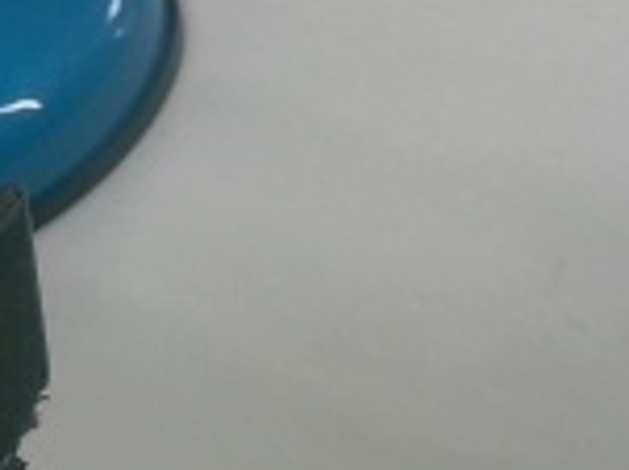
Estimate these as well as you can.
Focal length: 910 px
Give me the depth of pixel [147, 176]. Report lengths in cm. Format: JSON
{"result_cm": 20.8}
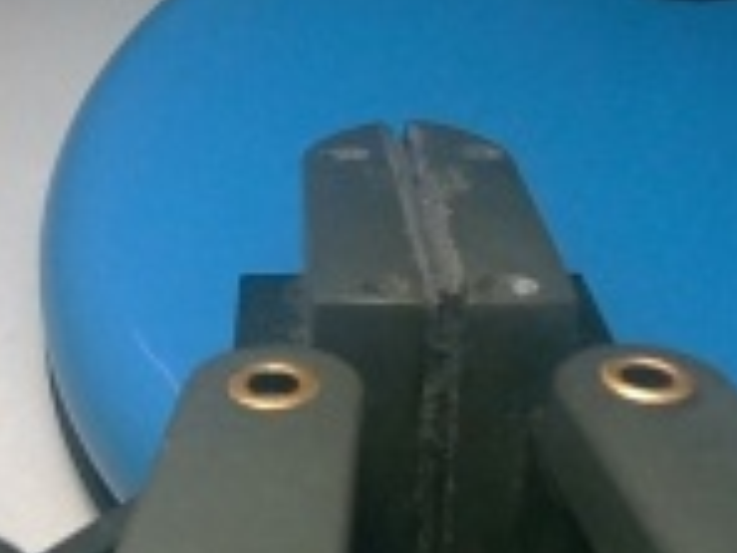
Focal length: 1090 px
Give me the depth of pixel [415, 351]. Report lengths in cm. Format: JSON
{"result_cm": 8.1}
